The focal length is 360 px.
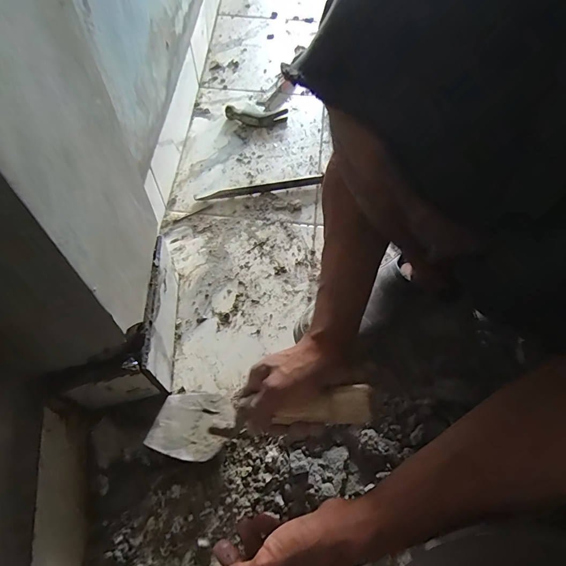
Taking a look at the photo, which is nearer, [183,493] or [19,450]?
[19,450]

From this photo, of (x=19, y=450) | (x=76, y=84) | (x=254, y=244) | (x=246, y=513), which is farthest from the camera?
(x=254, y=244)

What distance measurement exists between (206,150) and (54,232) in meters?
0.546

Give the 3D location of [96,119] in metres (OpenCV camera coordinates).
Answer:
(-0.148, -0.130, 0.289)

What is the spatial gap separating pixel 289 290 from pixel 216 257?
128mm

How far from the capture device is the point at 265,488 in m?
0.391

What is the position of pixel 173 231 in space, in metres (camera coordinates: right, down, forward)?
(-0.178, -0.084, 0.593)

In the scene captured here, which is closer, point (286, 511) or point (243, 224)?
point (286, 511)

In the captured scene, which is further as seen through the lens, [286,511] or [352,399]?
[286,511]

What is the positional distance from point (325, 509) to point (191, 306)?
31.4 centimetres

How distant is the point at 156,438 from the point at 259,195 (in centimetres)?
41.7

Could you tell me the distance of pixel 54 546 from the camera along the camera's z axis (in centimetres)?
34.6

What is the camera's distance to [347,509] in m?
0.283

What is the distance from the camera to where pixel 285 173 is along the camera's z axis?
0.680 metres

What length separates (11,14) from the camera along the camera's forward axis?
19.0cm

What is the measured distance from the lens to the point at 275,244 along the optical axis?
58.4 centimetres

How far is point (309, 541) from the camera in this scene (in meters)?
0.270

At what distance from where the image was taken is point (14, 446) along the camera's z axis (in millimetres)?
287

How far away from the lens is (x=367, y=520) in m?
0.267

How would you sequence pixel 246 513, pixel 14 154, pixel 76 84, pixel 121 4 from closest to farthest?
1. pixel 14 154
2. pixel 76 84
3. pixel 246 513
4. pixel 121 4

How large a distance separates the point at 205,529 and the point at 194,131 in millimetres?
680

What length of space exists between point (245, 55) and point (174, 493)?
0.963 metres

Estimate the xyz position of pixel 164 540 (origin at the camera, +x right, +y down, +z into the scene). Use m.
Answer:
(-0.120, 0.260, 0.368)
